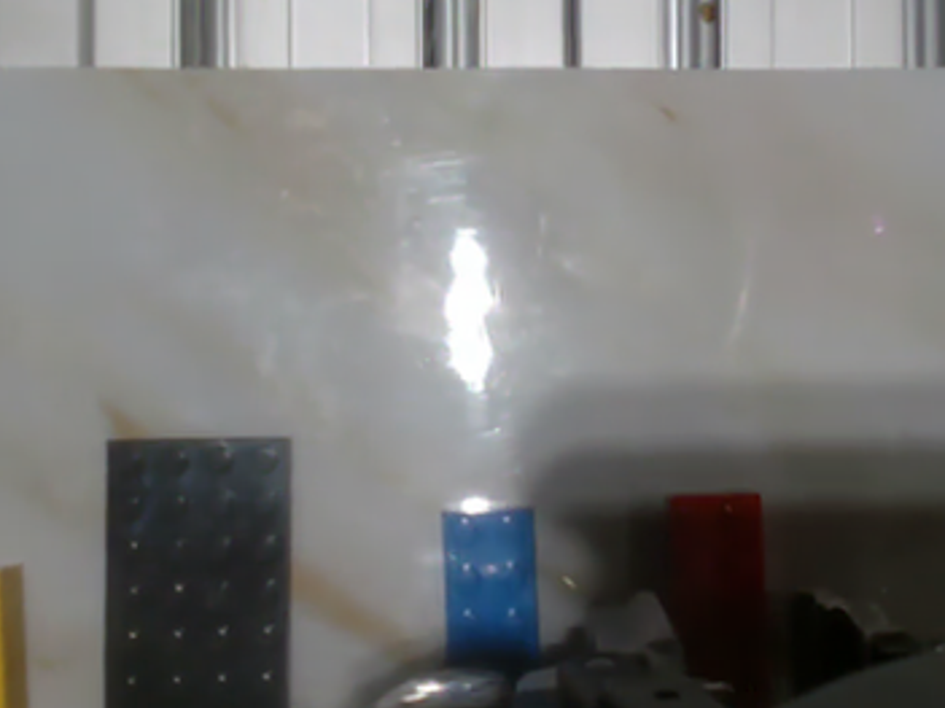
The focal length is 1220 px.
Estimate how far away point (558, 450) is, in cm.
22.3
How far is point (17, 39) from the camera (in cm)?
22.6
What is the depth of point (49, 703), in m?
0.219
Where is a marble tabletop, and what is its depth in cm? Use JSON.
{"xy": [774, 267], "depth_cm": 22.6}
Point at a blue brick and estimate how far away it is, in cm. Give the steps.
Location: (494, 585)
Endpoints: (446, 585), (537, 582)
Span in pixels = sqrt((537 - 446)^2 + (585 - 582)^2) = 91 px
Real span: about 1.6 cm
Depth = focal length * real span / span in pixels = 1220 * 1.6 / 91 = 21.5 cm
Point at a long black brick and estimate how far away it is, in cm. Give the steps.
Location: (197, 615)
Endpoints: (106, 619), (289, 619)
Span in pixels = 289 - 106 = 183 px
Real span: about 3.2 cm
Depth = focal length * real span / span in pixels = 1220 * 3.2 / 183 = 21.3 cm
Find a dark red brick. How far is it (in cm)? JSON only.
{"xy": [720, 596], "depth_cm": 21.4}
